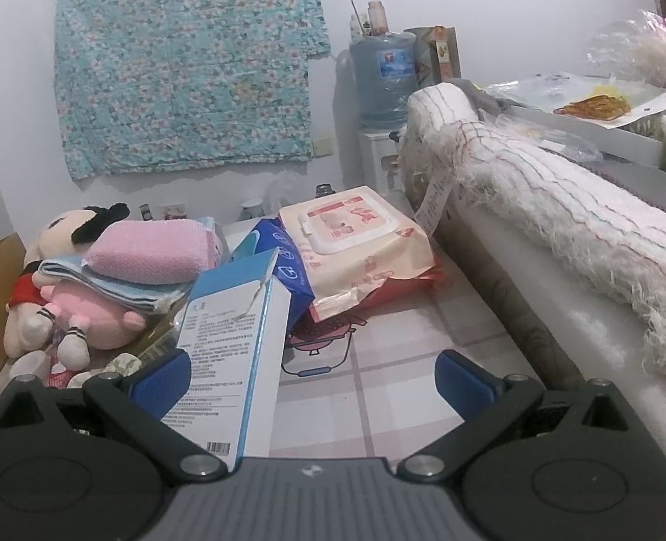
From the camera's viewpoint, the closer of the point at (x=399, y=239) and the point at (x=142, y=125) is the point at (x=399, y=239).
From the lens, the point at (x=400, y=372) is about 0.24 m away.
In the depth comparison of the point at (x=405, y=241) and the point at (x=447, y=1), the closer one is the point at (x=405, y=241).
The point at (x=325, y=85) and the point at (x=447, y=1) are 0.74 m apart.
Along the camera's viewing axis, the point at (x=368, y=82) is 1.48 m out.
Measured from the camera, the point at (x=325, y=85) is 1.63 m away.
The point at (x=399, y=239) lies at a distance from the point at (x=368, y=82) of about 1.41 m.
